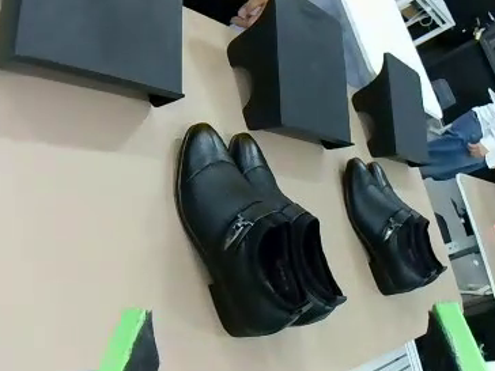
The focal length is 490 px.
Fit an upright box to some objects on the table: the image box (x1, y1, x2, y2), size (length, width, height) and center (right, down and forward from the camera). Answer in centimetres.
- black leather shoe: [175, 124, 307, 337]; [25.9, 5.7, 9.8]; [-2.1, 4.5, 56.4] cm

